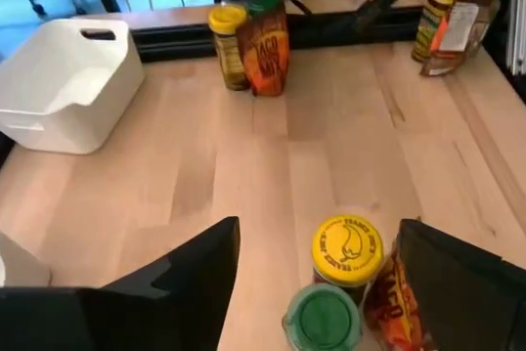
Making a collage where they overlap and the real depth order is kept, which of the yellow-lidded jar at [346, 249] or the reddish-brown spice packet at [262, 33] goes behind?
the reddish-brown spice packet
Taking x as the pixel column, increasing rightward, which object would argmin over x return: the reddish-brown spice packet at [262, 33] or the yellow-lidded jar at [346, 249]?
the reddish-brown spice packet
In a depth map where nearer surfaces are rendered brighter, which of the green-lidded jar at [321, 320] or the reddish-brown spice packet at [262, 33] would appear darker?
the reddish-brown spice packet
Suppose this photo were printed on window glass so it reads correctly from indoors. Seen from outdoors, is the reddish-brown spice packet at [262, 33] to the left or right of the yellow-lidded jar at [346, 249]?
right
